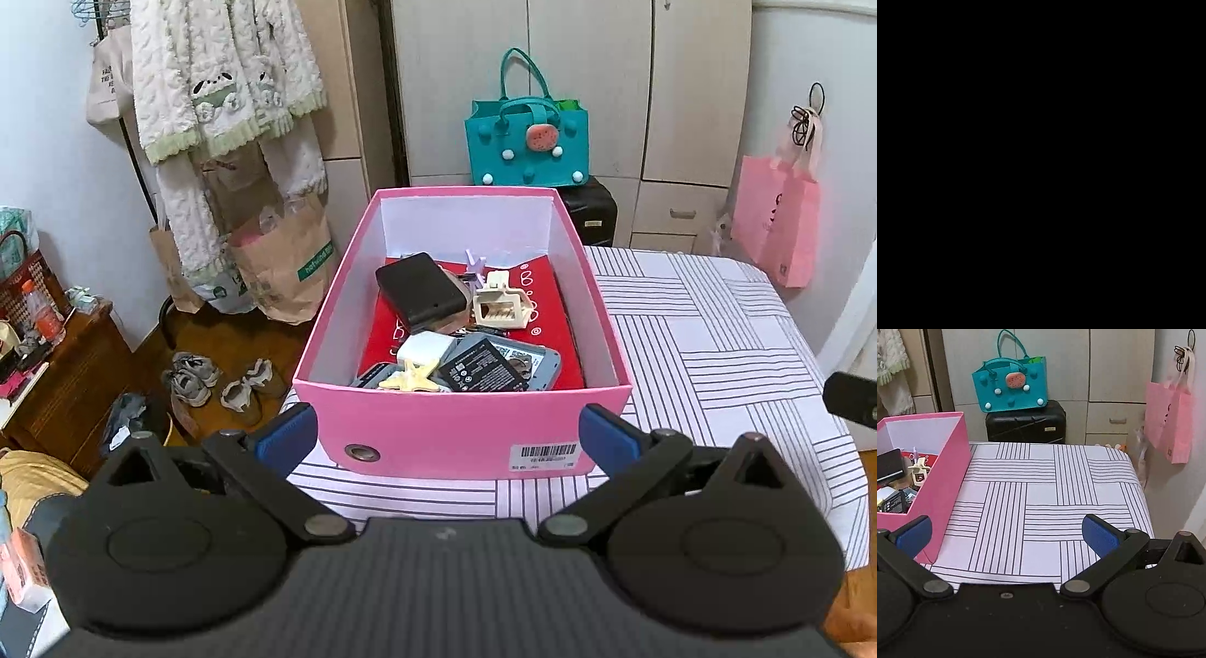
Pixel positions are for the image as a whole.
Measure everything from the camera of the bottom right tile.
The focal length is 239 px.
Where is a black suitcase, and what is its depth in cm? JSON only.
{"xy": [1025, 424], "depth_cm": 101.5}
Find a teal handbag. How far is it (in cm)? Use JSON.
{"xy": [1009, 387], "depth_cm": 94.8}
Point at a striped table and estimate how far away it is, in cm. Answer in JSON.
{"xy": [1057, 498], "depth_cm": 41.6}
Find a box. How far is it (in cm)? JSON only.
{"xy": [942, 479], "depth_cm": 35.8}
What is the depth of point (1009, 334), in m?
0.997
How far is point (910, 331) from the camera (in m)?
1.098
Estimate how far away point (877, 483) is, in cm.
40.9
